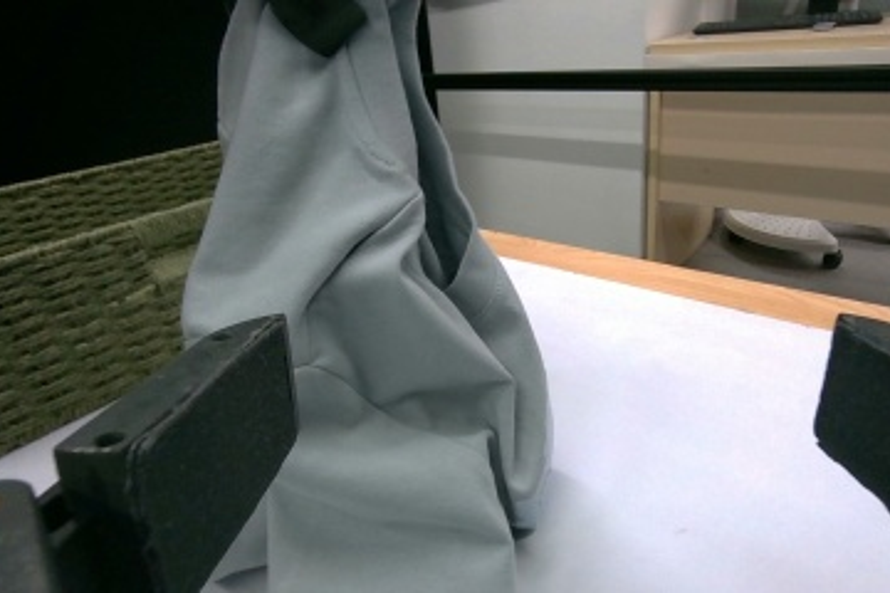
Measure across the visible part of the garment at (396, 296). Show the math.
Actual size ≈ 13.7 cm
Opposite edges: (184, 296), (517, 296)
Size in the image = 517 − 184 = 333 px
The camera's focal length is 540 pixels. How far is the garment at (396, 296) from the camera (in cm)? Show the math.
Depth = focal length × actual size / size in the image = 540 × 13.7 / 333 = 22.2 cm
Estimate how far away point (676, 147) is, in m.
1.426
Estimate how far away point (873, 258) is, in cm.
176.4
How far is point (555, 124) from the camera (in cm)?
156.0
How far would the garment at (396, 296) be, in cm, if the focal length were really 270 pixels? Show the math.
Depth = focal length × actual size / size in the image = 270 × 13.7 / 333 = 11.1 cm
